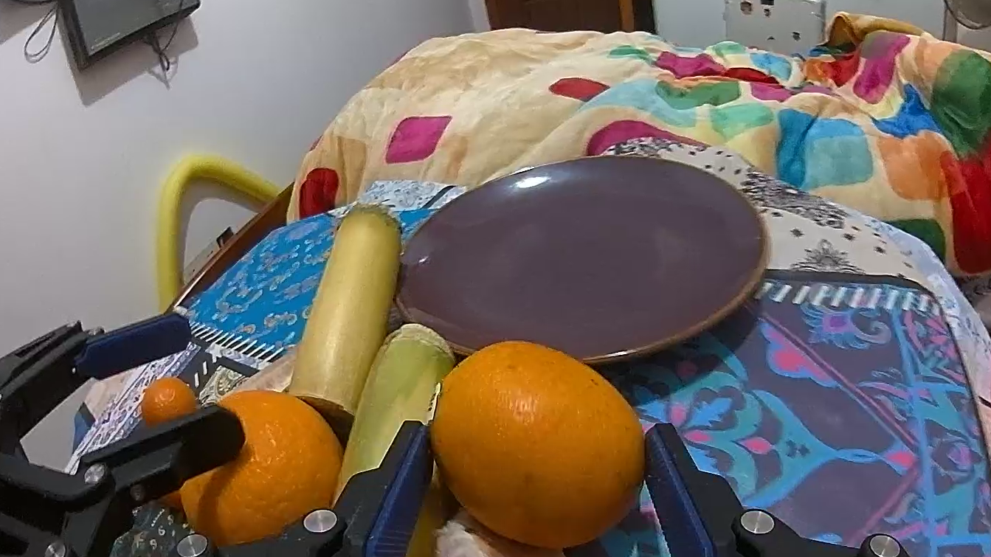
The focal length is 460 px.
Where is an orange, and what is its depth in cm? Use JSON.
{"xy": [541, 451], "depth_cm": 10.0}
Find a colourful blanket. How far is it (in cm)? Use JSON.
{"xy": [844, 127], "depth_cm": 40.8}
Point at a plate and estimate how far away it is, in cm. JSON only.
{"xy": [603, 257], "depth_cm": 23.8}
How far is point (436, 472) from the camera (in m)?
0.123
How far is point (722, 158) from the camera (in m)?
0.357
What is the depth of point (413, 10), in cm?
180.8
